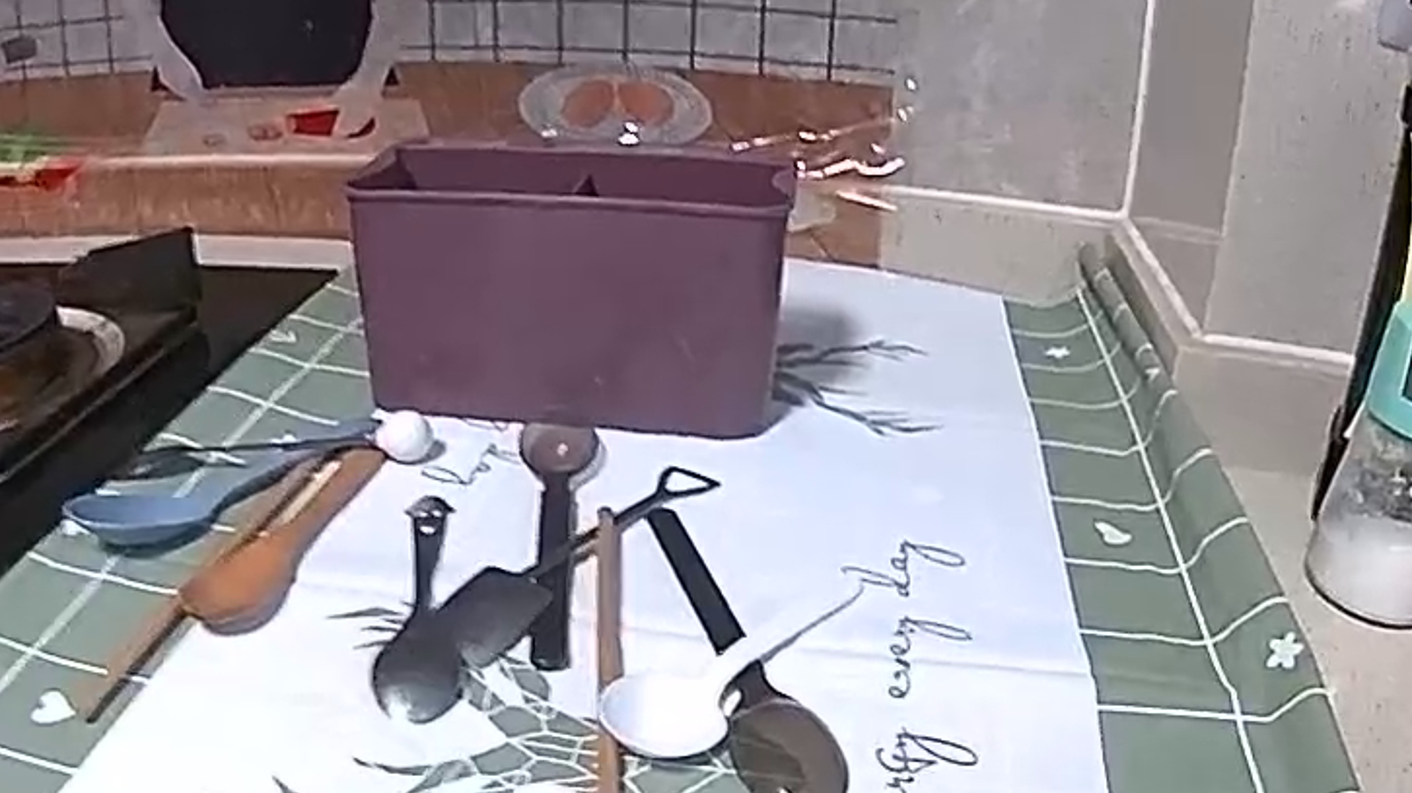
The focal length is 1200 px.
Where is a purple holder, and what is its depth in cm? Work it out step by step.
Location: (572, 284)
Edge pixels: (354, 266), (781, 298)
Size in the image = √((781 - 354)² + (298 - 266)²) = 428 px
Actual size ≈ 18.3 cm
Depth = focal length × actual size / size in the image = 1200 × 18.3 / 428 = 51.3 cm
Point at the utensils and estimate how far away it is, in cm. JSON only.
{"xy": [541, 609], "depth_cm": 39.9}
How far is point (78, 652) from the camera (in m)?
0.381
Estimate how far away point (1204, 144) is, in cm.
49.5
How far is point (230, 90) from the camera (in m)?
0.741
